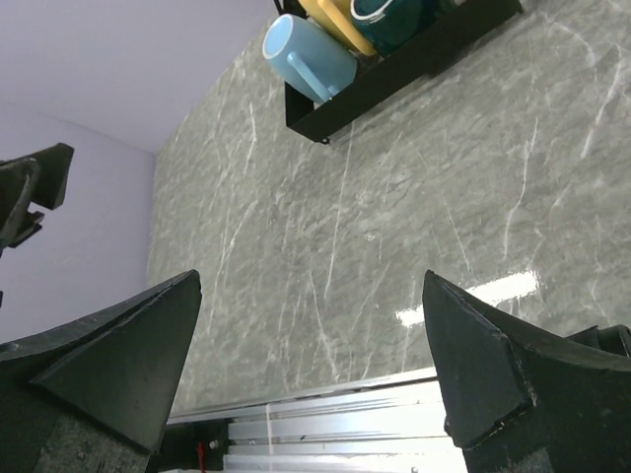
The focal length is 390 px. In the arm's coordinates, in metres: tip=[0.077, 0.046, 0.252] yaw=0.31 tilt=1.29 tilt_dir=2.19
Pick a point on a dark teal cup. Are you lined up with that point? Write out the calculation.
Dark teal cup: at (388, 24)
Spot straight below the gripper: (539, 317)
Error right in the image ≈ -0.065 m
Error up in the image ≈ 0.278 m
Image right, in the arm's axes = (cos(yaw), sin(yaw)) = (cos(0.31), sin(0.31)) = (0.952, 0.305)
Image up, in the arm's axes = (-sin(yaw), cos(yaw)) = (-0.305, 0.952)
Move = error right × image right + error up × image up = -0.065 × (0.952, 0.305) + 0.278 × (-0.305, 0.952) = (-0.147, 0.245) m
New position = tip + move = (0.077, 0.046) + (-0.147, 0.245) = (-0.070, 0.291) m
Distance to move = √((-0.147)² + 0.245²) = 0.286 m
Lined up (within 0.02 m)? 0.286 ≥ 0.02, so no
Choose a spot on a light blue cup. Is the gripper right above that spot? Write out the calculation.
Light blue cup: at (310, 59)
Spot straight below the gripper: (539, 317)
Error right in the image ≈ -0.182 m
Error up in the image ≈ 0.309 m
Image right, in the arm's axes = (cos(yaw), sin(yaw)) = (cos(0.31), sin(0.31)) = (0.952, 0.305)
Image up, in the arm's axes = (-sin(yaw), cos(yaw)) = (-0.305, 0.952)
Move = error right × image right + error up × image up = -0.182 × (0.952, 0.305) + 0.309 × (-0.305, 0.952) = (-0.268, 0.239) m
New position = tip + move = (0.077, 0.046) + (-0.268, 0.239) = (-0.191, 0.285) m
Distance to move = √((-0.268)² + 0.239²) = 0.359 m
Lined up (within 0.02 m)? 0.359 ≥ 0.02, so no
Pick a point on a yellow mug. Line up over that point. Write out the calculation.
Yellow mug: at (338, 27)
Spot straight below the gripper: (539, 317)
Error right in the image ≈ -0.141 m
Error up in the image ≈ 0.334 m
Image right, in the arm's axes = (cos(yaw), sin(yaw)) = (cos(0.31), sin(0.31)) = (0.952, 0.305)
Image up, in the arm's axes = (-sin(yaw), cos(yaw)) = (-0.305, 0.952)
Move = error right × image right + error up × image up = -0.141 × (0.952, 0.305) + 0.334 × (-0.305, 0.952) = (-0.236, 0.275) m
New position = tip + move = (0.077, 0.046) + (-0.236, 0.275) = (-0.159, 0.321) m
Distance to move = √((-0.236)² + 0.275²) = 0.362 m
Lined up to begin with (within 0.02 m)? 0.362 ≥ 0.02, so no
